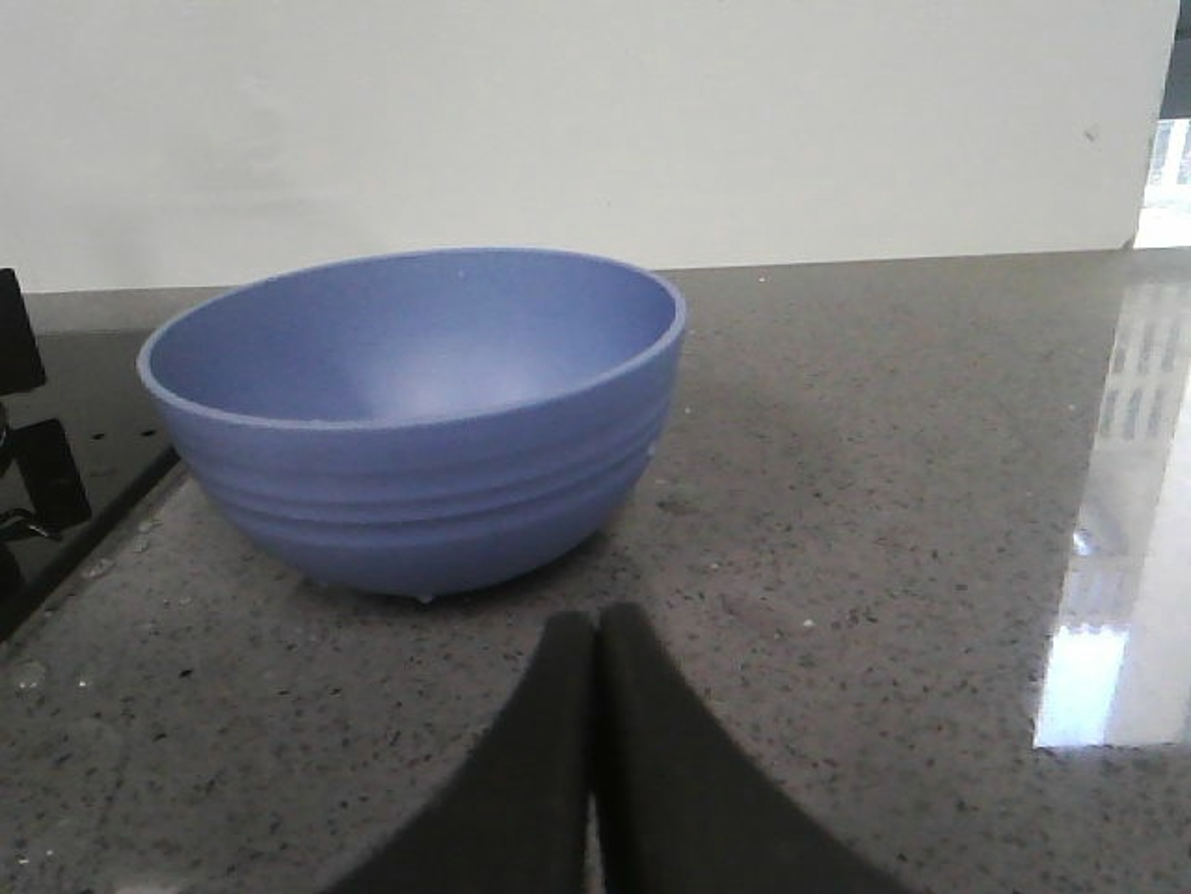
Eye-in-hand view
the light blue bowl at (419, 423) camera range (cm) ... 19.4
width (the light blue bowl at (419, 423)) (cm) ... 12.1
